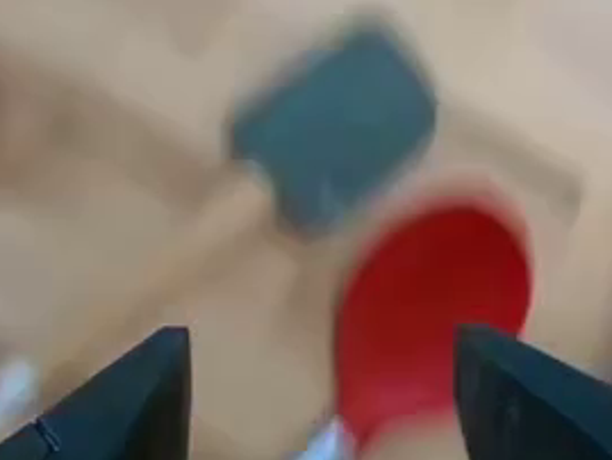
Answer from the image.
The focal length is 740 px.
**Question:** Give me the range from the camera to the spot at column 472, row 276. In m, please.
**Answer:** 0.318 meters.

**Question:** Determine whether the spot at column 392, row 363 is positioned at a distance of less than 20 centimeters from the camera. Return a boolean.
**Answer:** False

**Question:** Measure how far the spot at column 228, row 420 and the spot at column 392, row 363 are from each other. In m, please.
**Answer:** 0.070 meters.

